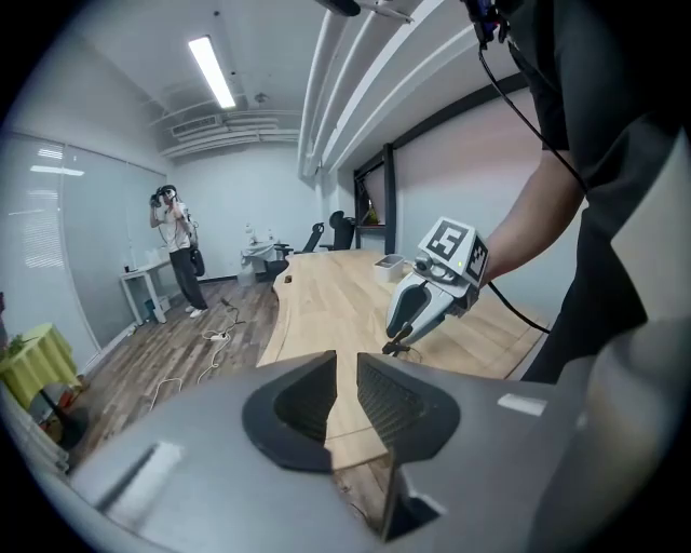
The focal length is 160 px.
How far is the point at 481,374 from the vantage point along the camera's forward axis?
20.3 centimetres

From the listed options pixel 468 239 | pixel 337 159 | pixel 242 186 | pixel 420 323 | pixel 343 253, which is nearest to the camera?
pixel 468 239

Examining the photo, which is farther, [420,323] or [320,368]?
[420,323]

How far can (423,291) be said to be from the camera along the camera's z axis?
9.70 inches

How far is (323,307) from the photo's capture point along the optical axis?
479 mm

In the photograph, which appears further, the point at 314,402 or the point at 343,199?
the point at 343,199

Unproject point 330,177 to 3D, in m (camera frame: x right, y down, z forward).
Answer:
(-0.216, -1.701, 2.648)

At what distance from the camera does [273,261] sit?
2.622 meters

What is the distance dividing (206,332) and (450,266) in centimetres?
224.9

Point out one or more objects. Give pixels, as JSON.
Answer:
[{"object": "glasses", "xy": [393, 348]}]

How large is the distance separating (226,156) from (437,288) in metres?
4.140

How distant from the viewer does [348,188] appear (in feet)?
7.692

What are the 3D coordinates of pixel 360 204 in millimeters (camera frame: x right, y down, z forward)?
(263, -1063, 2404)

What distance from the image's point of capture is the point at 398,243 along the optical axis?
167.3 cm

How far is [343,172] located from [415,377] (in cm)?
271.9

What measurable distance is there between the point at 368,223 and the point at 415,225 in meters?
1.141

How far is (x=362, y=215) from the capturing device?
2.458 meters

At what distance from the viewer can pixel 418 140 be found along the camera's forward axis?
109.2cm
